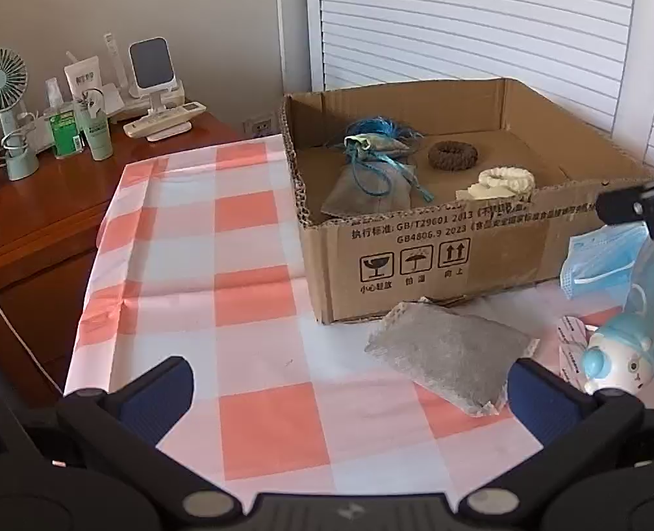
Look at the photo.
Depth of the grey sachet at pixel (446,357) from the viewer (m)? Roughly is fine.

It's about 0.26 meters away.

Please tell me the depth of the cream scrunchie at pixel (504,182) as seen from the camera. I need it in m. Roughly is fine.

Roughly 0.36 meters.

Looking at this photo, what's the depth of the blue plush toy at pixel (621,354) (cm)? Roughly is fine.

Close to 22 centimeters.

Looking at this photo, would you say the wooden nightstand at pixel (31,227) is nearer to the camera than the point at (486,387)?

no

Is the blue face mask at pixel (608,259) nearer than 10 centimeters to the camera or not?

no

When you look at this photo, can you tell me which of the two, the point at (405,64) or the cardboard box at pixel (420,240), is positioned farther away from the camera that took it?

The point at (405,64), by depth.

